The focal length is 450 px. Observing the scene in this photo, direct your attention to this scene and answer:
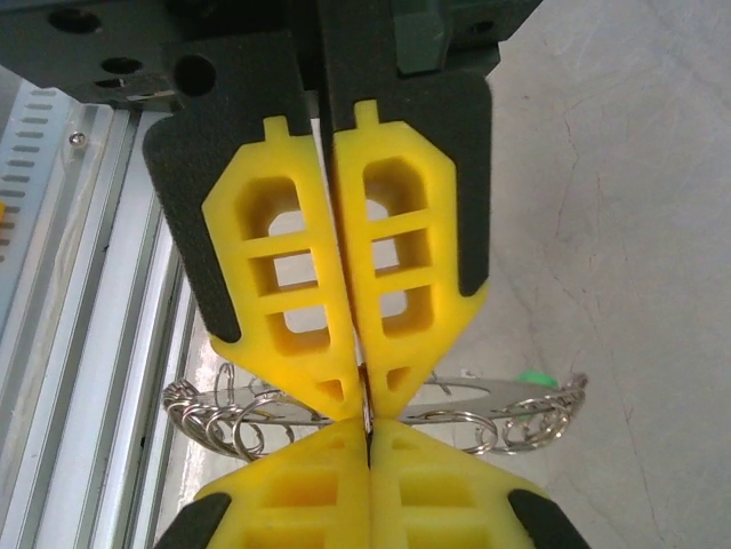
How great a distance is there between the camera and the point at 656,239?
28.1cm

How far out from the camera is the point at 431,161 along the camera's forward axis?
75 mm

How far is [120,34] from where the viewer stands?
6.8 centimetres

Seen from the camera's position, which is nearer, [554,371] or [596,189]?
[554,371]

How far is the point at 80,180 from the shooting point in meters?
0.29

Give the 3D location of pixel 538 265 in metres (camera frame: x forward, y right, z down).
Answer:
(0.276, 0.110, -0.006)

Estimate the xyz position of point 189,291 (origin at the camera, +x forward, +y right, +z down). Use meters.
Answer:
(0.274, -0.105, 0.009)

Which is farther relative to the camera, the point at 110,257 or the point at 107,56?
the point at 110,257

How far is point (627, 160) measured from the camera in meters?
0.30

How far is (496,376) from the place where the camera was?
0.846ft

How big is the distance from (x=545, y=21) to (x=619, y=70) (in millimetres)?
65

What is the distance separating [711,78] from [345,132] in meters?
0.37

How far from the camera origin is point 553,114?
306 millimetres

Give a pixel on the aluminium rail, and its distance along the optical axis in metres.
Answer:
(91, 286), 0.272 metres

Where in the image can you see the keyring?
(503, 395)

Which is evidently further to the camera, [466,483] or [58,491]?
[58,491]

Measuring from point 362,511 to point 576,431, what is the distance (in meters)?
0.23

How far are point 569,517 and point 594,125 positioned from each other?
0.25m

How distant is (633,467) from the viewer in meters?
0.24
